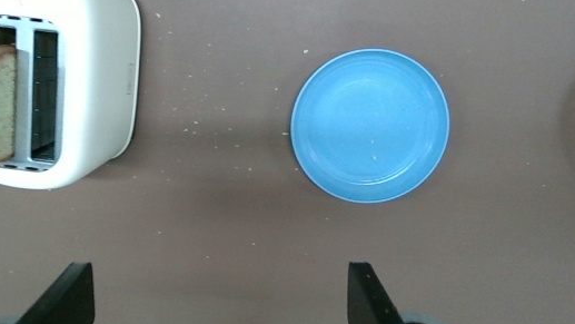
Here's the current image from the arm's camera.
Q: Is the breadth of the blue plate smaller than 37cm? (Y/N)
A: Y
Q: Out of the blue plate and the white toaster, which one is the farther away?
A: blue plate
